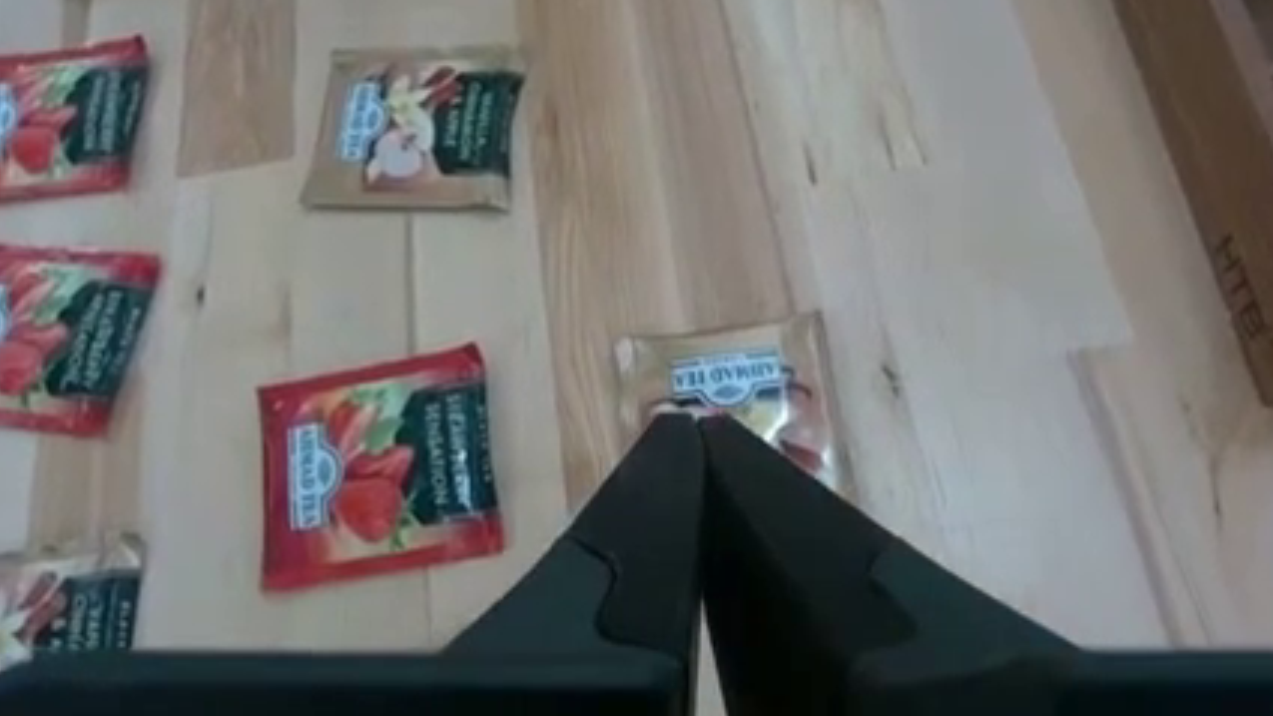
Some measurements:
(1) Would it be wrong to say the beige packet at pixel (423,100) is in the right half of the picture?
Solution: yes
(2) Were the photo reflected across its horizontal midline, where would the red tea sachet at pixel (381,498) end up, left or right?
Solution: left
